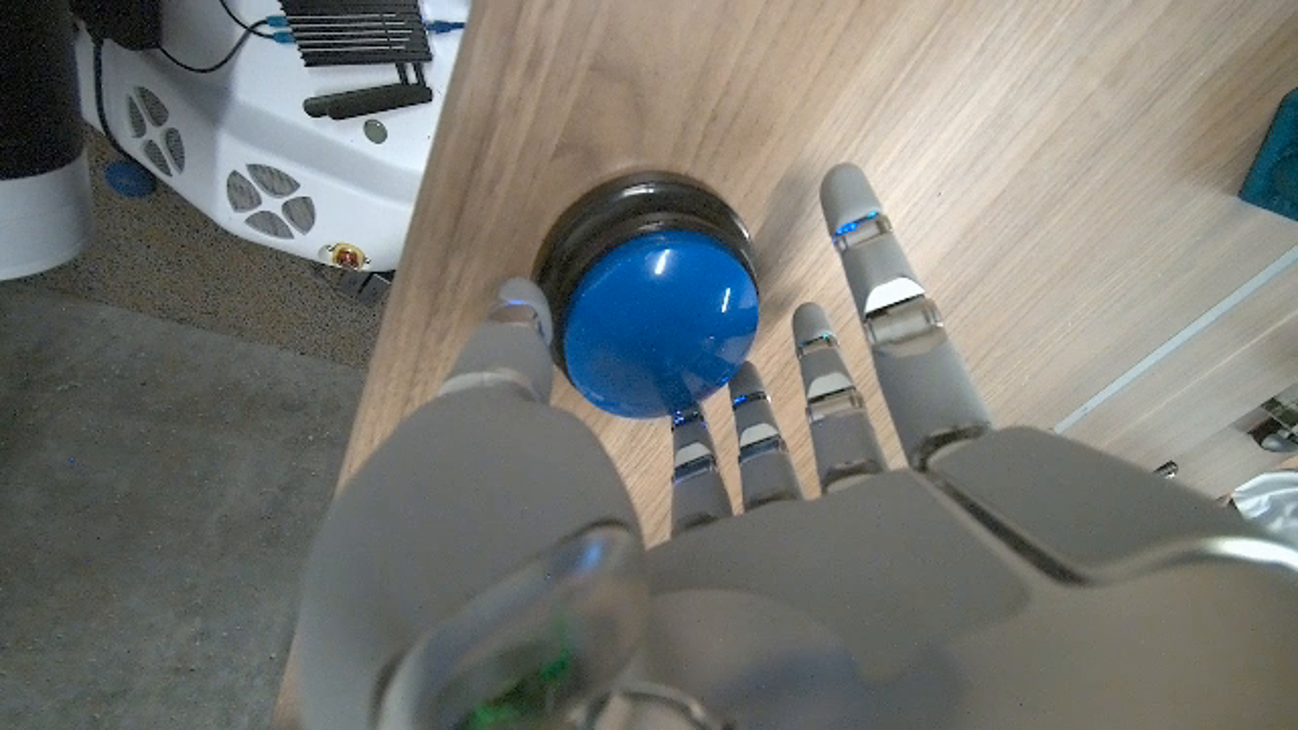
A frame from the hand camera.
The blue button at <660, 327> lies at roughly 5.9 inches from the camera.
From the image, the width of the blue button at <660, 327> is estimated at 2.6 inches.
